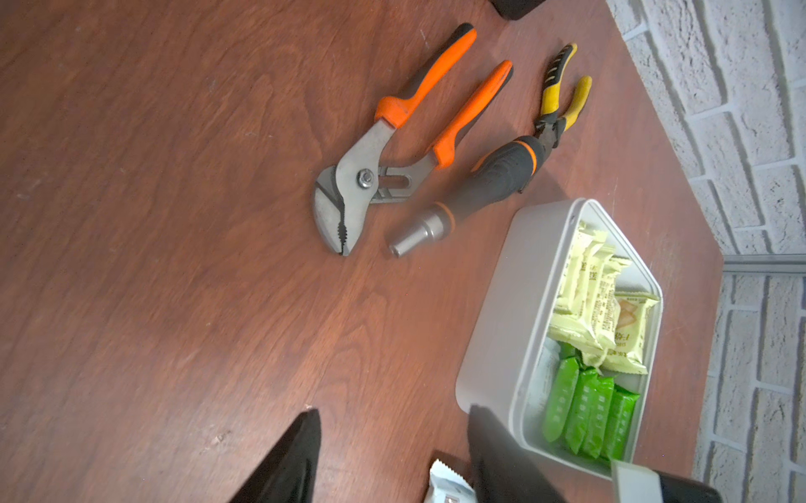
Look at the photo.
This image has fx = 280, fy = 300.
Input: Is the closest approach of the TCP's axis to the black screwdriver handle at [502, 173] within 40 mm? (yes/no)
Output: No.
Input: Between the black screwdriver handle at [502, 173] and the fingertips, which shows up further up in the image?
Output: The black screwdriver handle at [502, 173].
